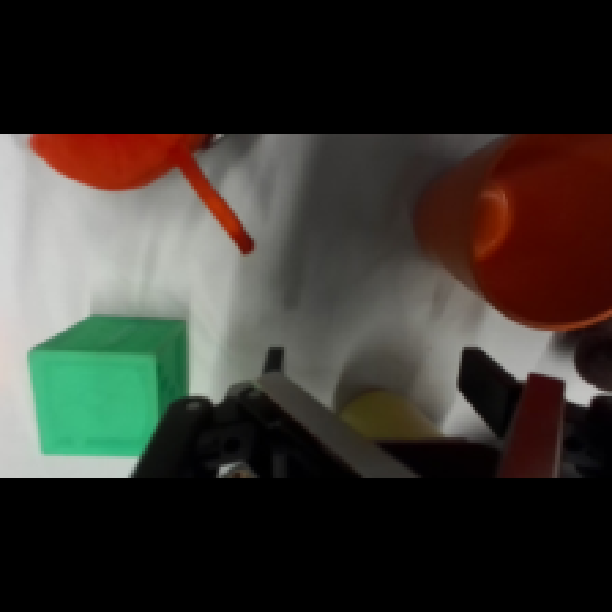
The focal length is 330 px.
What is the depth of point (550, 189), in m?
0.166
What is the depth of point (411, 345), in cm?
21.5
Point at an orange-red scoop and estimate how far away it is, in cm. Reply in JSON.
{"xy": [116, 162], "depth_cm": 11.0}
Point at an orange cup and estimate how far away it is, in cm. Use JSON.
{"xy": [523, 222], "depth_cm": 18.6}
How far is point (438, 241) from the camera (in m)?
0.152
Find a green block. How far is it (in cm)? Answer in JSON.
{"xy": [102, 386], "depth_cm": 15.9}
